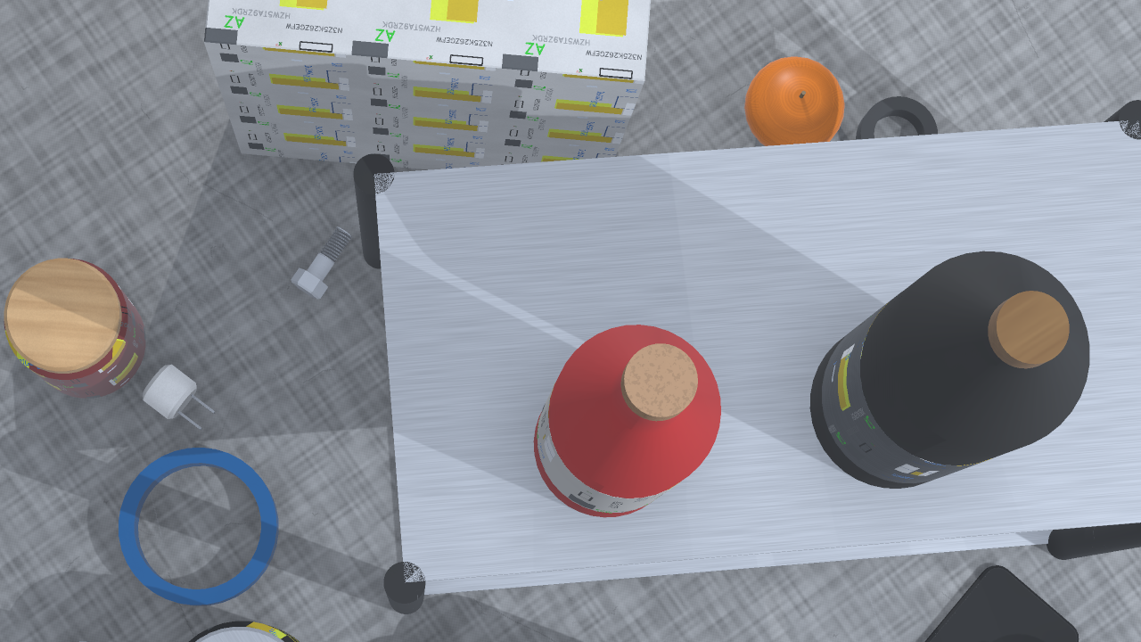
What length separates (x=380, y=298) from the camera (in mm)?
1612

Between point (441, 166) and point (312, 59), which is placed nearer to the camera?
point (312, 59)

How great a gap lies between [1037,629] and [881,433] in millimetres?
438

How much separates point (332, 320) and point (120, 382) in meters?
0.135

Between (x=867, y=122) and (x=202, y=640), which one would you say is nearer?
(x=202, y=640)

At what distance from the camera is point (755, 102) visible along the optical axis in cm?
159.8

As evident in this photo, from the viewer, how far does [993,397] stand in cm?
109.3

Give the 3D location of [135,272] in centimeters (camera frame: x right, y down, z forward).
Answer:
(-26.9, -3.0, 160.5)

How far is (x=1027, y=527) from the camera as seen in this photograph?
1358 millimetres

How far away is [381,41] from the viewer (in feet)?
4.382

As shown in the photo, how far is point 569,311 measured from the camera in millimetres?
1359

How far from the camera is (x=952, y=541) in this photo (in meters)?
1.608

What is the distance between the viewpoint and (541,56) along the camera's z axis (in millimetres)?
1340

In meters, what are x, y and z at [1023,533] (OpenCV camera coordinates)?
(0.281, 0.132, 1.611)

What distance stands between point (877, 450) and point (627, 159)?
22.6 centimetres

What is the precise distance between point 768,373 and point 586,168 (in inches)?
5.67

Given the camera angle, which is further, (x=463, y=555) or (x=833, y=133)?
(x=833, y=133)
